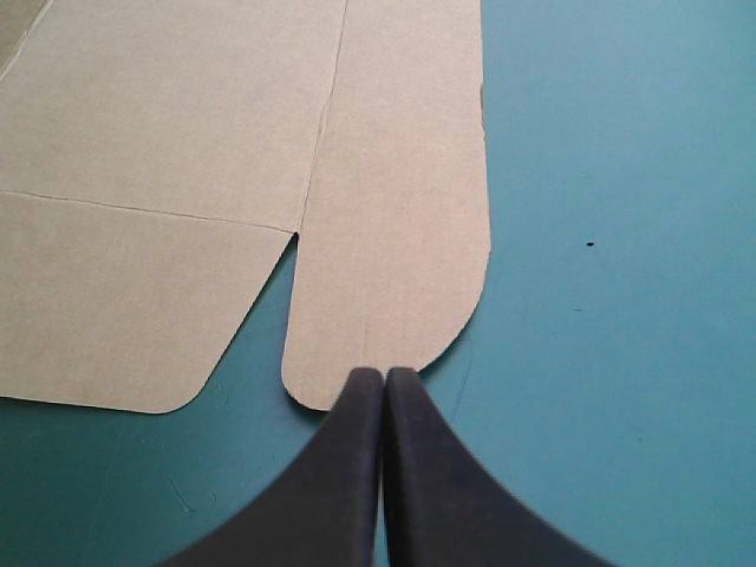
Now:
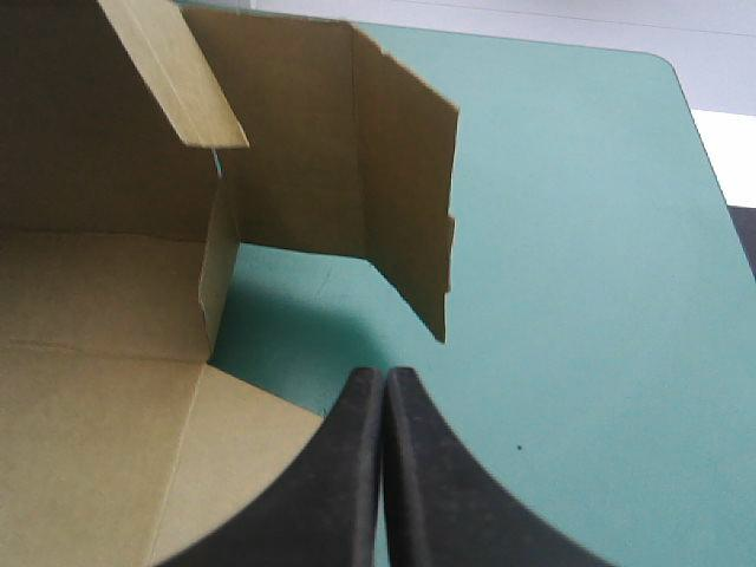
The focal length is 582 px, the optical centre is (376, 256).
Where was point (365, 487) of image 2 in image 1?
on the gripper
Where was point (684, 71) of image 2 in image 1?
out of view
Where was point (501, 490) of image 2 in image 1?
on the gripper
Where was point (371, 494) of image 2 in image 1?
on the gripper
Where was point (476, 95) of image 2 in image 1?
out of view
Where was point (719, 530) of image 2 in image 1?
out of view
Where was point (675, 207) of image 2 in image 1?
out of view
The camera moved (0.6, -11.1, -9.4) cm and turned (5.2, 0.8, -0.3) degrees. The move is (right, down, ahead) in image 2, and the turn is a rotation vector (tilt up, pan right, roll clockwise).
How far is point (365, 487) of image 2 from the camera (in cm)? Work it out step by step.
Match in image 1: it moves with the camera, so can't triangulate
Depth by eye ~ 7.7 cm
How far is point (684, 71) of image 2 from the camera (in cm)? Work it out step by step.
Match in image 1: out of view, so can't triangulate
Depth by eye ~ 86.7 cm
